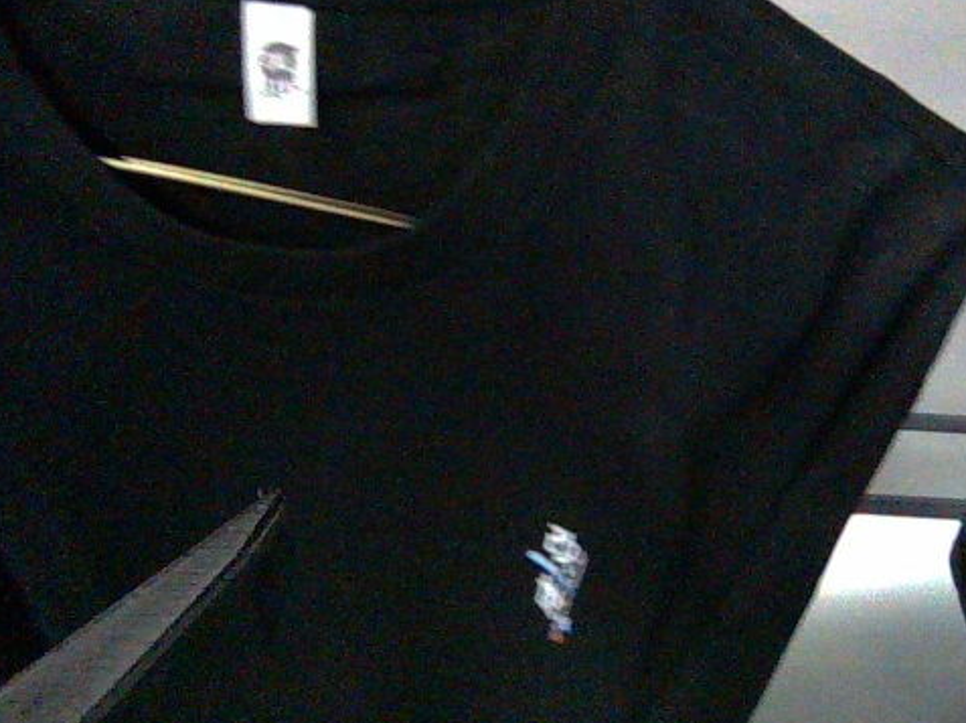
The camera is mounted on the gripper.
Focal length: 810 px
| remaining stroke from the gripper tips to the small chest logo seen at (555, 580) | 13 cm |
